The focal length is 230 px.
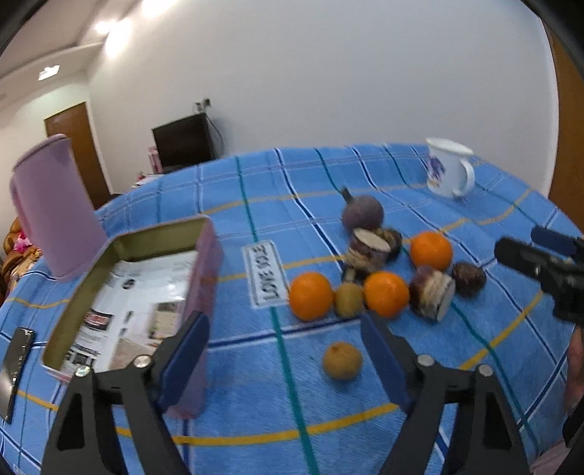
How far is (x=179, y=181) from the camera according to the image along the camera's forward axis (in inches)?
15.33

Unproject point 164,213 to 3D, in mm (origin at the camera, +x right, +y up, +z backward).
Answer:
(-219, 44, -354)

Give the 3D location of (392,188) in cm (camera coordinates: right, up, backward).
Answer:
(18.4, 9.2, -39.0)

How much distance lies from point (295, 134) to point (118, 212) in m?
1.29

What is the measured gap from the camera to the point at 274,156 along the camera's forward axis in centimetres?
42.1

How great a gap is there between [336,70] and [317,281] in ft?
4.52

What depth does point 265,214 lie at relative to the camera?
33.0 centimetres

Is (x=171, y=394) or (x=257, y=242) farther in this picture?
(x=257, y=242)

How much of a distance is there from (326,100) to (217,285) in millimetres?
1356

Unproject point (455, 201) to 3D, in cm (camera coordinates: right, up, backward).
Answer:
(29.8, 7.0, -33.9)

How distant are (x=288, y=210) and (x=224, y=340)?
0.694 ft

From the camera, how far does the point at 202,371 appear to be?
0.14 metres

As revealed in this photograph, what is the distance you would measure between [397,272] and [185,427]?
0.23 metres

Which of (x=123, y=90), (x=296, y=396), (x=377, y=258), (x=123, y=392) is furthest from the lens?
(x=123, y=90)

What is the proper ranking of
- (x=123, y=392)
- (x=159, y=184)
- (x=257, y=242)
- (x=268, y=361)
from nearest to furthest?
1. (x=123, y=392)
2. (x=268, y=361)
3. (x=257, y=242)
4. (x=159, y=184)

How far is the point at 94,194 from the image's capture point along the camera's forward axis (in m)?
2.93

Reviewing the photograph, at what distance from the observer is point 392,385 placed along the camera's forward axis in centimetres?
6.6

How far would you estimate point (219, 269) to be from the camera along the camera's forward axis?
238 mm

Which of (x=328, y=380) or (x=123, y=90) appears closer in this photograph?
(x=328, y=380)

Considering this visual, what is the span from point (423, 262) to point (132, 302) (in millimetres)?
304

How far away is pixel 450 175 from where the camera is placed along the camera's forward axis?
0.33 metres

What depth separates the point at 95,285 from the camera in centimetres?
19.3
